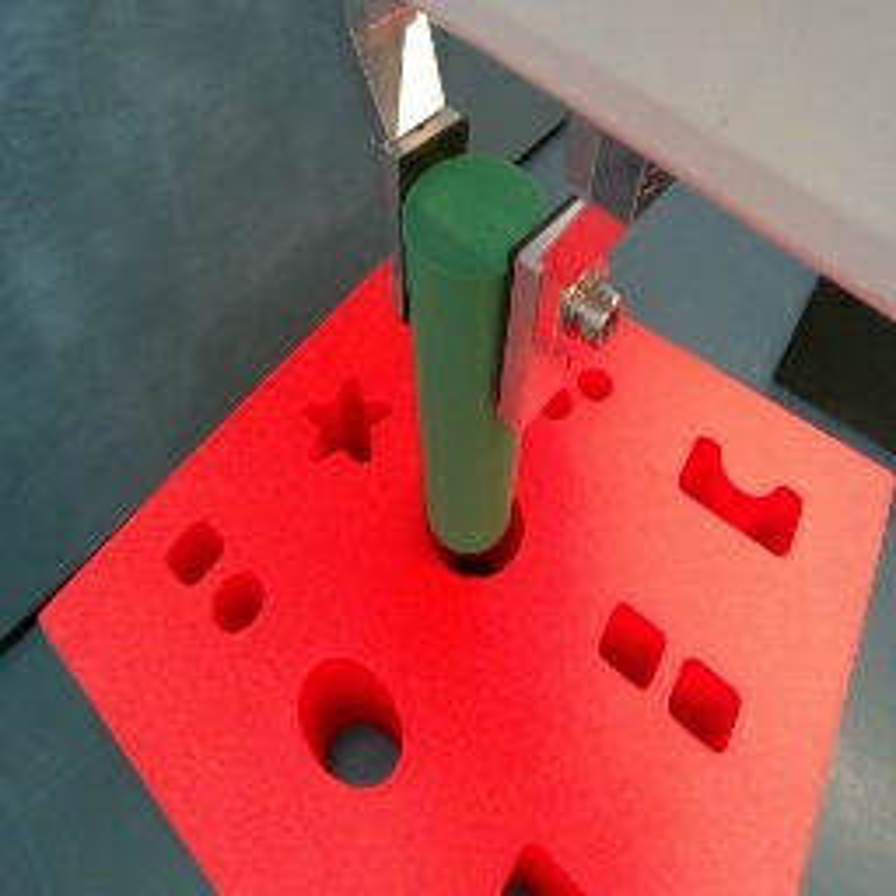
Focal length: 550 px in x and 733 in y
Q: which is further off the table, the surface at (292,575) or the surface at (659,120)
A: The surface at (659,120) is higher.
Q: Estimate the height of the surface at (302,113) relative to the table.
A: It's 2.8 in up.
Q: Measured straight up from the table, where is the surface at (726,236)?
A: Its height is 0.0 in.
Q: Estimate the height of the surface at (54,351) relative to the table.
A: Its height is 2.2 in.
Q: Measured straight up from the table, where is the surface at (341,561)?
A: Its height is 2.0 in.
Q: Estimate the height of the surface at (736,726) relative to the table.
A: Its height is 2.0 in.
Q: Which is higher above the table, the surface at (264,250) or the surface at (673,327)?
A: The surface at (264,250) is higher.
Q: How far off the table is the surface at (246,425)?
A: It's 2.0 in up.
